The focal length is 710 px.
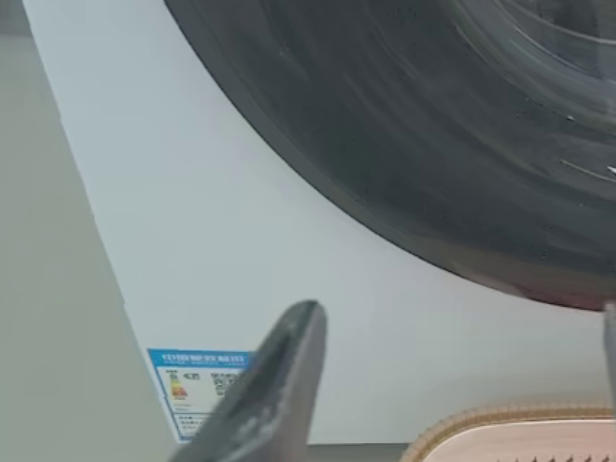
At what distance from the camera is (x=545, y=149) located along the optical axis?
0.32m

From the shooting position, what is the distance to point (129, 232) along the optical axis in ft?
1.25

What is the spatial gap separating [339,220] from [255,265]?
0.06 metres

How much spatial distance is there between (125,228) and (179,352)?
102 millimetres

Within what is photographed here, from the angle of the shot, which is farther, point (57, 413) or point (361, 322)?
point (57, 413)

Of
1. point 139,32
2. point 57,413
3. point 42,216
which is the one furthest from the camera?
point 42,216

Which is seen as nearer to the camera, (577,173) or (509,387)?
(577,173)

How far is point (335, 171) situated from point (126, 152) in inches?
3.85

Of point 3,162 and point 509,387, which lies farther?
point 3,162

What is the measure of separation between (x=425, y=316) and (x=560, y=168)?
13.0 centimetres

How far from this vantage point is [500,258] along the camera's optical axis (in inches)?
13.49

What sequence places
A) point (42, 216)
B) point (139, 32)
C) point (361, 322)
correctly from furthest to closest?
point (42, 216) → point (361, 322) → point (139, 32)

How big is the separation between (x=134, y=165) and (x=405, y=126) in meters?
0.13

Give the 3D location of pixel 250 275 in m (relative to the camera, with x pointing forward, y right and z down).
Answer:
(0.395, -0.029, 0.025)

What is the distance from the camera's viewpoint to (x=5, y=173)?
2.568 feet

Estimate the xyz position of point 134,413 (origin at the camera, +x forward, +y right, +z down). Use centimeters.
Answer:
(56.9, -12.8, 14.0)

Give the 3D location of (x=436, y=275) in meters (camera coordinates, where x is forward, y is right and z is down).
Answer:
(0.382, 0.071, 0.025)

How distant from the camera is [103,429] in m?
0.56

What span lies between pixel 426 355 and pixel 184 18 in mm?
248

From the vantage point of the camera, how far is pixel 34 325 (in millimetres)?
639

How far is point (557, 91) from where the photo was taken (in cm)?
31.2

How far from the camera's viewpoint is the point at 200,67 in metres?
0.31

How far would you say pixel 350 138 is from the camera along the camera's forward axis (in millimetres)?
308
